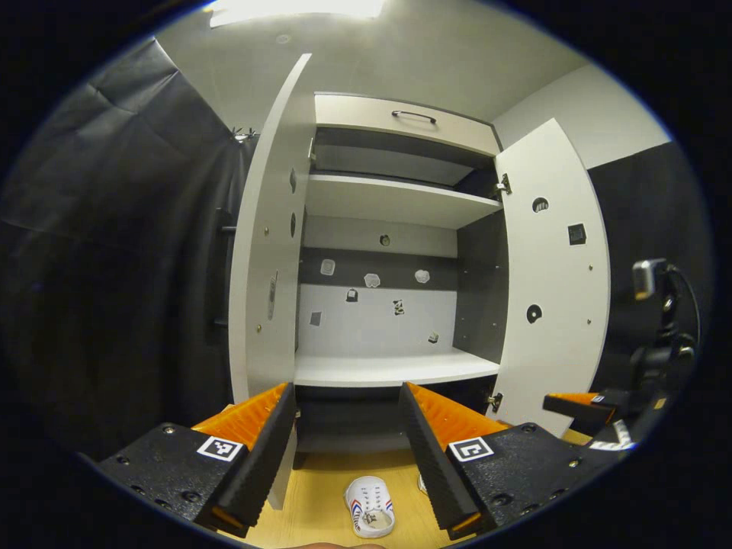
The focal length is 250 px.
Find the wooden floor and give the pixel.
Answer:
(319,495)

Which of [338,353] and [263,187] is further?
[338,353]

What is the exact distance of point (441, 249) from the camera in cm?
69.7

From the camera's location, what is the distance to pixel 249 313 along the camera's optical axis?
6.31 inches

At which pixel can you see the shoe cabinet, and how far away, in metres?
(387,228), 0.677 metres

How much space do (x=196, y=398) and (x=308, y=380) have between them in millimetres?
609

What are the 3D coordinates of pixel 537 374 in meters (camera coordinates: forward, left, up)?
(0.334, -0.325, -0.207)

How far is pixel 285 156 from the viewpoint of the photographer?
0.227 metres

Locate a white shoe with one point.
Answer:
(370, 506)

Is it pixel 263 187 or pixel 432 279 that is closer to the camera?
pixel 263 187

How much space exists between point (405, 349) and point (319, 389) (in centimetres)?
28.0

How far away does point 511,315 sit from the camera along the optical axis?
44.8 centimetres

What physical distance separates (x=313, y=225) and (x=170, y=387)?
74.3 centimetres

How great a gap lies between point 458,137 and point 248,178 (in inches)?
21.21

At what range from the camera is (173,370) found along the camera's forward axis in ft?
1.739

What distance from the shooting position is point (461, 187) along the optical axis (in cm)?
67.2

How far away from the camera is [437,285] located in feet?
2.267

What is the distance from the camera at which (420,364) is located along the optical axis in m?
0.515

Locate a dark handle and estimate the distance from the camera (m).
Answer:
(414, 115), 0.465 m

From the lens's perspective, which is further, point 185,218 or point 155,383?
point 185,218

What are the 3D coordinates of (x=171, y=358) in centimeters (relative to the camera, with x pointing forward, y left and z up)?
(53.3, 59.8, -30.0)
